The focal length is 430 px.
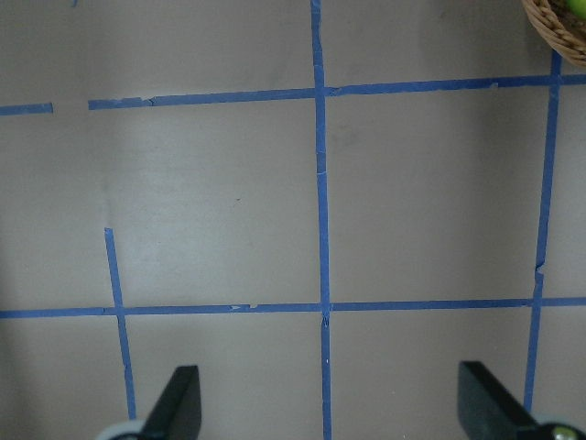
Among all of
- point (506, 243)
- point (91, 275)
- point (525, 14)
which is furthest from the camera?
point (91, 275)

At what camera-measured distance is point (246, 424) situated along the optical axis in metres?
0.533

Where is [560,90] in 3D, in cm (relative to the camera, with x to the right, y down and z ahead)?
(26.7, -13.0, 42.6)

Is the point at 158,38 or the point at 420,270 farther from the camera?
the point at 420,270

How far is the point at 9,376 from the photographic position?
0.540 metres

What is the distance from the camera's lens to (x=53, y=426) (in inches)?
21.74

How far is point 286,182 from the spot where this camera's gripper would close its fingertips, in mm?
319

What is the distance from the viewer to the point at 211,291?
0.496 meters

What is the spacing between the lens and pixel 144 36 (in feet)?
1.438

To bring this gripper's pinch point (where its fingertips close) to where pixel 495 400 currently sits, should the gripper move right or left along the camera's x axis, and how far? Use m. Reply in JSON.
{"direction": "right", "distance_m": 0.044}

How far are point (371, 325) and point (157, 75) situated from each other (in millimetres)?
362

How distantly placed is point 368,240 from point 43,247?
37.7 cm

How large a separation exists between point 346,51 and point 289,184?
147 mm

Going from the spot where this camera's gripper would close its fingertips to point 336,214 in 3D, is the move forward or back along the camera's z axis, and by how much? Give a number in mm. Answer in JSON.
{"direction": "forward", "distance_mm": 307}

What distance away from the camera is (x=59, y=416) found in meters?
0.548

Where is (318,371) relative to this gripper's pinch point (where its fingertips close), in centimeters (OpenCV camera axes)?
(1.6, 12.4, 35.1)

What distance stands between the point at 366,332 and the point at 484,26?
1.136 feet

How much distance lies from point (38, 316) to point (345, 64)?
46.4 cm

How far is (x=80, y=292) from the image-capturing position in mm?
507

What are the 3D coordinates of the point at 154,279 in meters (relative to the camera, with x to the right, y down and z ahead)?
(-0.164, 0.069, 0.497)

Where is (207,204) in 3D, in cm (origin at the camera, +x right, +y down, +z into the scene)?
(-9.7, -1.7, 47.4)

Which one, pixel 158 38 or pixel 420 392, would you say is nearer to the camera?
pixel 158 38

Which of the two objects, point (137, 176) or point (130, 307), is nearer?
point (137, 176)

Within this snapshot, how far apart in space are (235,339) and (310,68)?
318 mm

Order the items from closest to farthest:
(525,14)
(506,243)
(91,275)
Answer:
(525,14), (506,243), (91,275)

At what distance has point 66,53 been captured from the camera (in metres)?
0.447

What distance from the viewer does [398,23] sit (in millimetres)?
422
